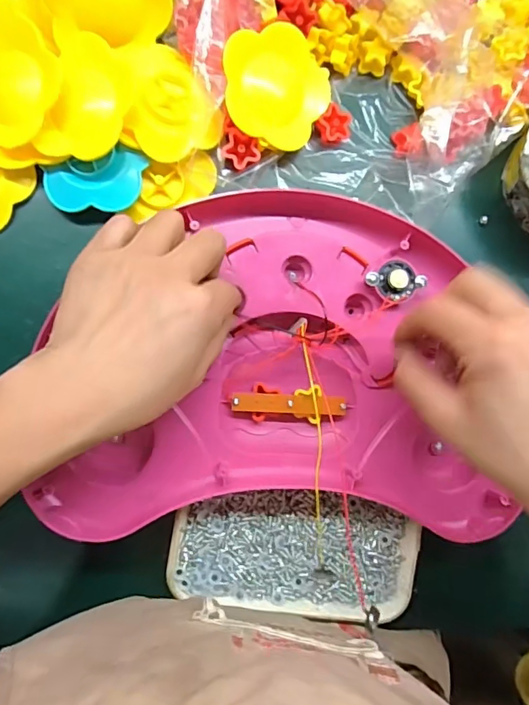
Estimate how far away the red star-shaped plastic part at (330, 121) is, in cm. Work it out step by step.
Edge pixels: (347, 111), (322, 143)
Real size ~ 3.0 cm
Size in pixels = sqrt((347 - 322)**2 + (143 - 111)**2) = 41 px
Focal length ~ 490 px
Depth = focal length * real size / size in pixels = 490 * 3.0 / 41 = 35.9 cm
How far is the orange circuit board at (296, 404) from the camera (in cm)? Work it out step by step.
Edge pixels: (230, 404), (346, 404)
Real size ~ 8.0 cm
Size in pixels = 346 - 230 = 116 px
Depth = focal length * real size / size in pixels = 490 * 8.0 / 116 = 33.8 cm
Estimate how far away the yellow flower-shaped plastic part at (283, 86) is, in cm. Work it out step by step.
Edge pixels: (281, 21), (281, 151)
Real size ~ 9.2 cm
Size in pixels = 151 - 21 = 130 px
Depth = focal length * real size / size in pixels = 490 * 9.2 / 130 = 34.7 cm
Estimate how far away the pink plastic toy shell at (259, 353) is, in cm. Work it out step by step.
Edge pixels: (24, 500), (512, 500)
Real size ~ 33.5 cm
Size in pixels = 512 - 24 = 488 px
Depth = focal length * real size / size in pixels = 490 * 33.5 / 488 = 33.6 cm
